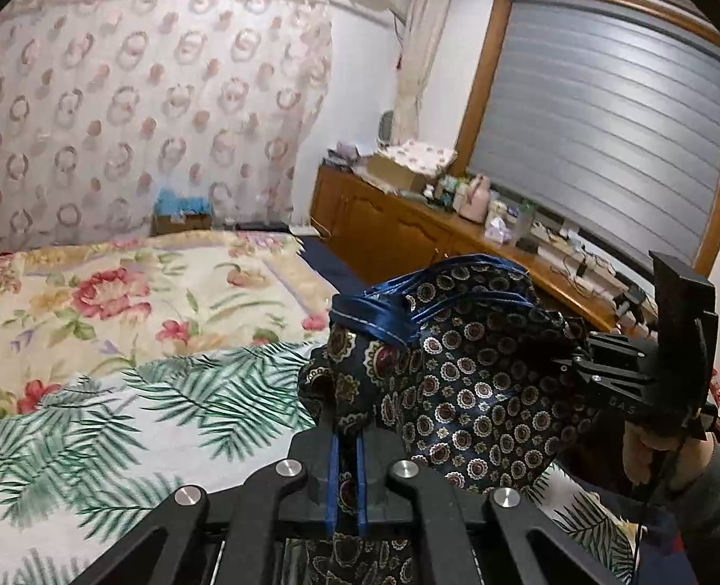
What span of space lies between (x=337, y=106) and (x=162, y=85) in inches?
43.00

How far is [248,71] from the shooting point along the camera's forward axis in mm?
1457

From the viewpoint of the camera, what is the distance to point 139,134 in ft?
4.261

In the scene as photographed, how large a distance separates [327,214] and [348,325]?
2039 mm

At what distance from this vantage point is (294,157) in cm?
190.1

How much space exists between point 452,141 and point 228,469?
76.78 inches

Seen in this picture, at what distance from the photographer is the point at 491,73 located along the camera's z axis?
1462 mm

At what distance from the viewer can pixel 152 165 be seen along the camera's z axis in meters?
1.435

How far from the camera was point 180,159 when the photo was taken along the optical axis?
1.520 meters

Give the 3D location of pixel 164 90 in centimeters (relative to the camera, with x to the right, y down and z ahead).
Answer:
(-100.5, -110.2, 125.7)

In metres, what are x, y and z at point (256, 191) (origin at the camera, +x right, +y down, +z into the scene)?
(-0.623, -0.631, 1.872)

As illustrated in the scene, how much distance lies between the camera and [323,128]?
192.5cm

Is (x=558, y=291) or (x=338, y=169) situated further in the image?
(x=338, y=169)

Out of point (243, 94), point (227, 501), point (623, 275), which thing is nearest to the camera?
point (227, 501)

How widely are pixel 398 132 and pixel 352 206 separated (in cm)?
57.4

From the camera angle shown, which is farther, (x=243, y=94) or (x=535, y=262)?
(x=243, y=94)

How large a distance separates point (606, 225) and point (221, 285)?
162.3 centimetres

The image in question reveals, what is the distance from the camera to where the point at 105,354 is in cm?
58.3

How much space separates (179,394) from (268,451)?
0.329 feet

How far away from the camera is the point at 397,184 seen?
5.479 feet

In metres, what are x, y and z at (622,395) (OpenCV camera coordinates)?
(0.172, 0.061, 0.154)

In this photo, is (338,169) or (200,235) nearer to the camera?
(200,235)

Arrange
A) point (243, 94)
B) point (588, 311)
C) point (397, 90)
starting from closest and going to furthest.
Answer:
point (588, 311), point (243, 94), point (397, 90)
